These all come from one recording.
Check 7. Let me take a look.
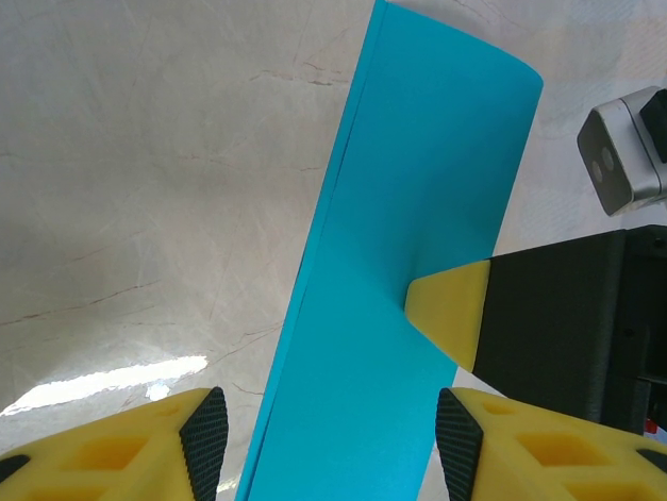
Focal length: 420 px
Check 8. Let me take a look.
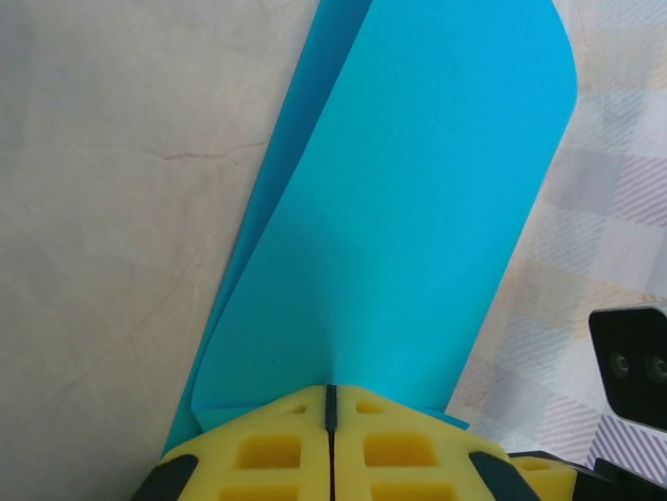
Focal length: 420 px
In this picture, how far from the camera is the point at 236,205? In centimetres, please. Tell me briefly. Close to 6.5 cm.
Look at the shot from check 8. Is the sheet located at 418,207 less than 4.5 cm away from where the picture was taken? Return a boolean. false
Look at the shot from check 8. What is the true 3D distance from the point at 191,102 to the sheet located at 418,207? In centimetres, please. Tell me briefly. That's roughly 5.6 cm.
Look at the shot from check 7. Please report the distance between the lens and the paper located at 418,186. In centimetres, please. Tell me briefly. I'd say 16.5 cm.
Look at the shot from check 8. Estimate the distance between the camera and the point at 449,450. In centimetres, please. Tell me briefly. Somewhere near 6.3 cm.
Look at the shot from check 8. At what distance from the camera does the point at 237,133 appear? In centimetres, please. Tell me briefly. 6.2 cm.
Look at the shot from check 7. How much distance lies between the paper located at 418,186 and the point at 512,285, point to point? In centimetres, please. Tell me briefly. The distance is about 5.6 cm.
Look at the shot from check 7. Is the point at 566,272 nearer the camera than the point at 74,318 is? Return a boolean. false
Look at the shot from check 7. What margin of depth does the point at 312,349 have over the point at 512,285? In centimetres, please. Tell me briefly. Roughly 2.9 cm farther from the camera.
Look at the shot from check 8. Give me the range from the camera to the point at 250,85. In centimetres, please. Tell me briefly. Somewhere near 6.1 cm.
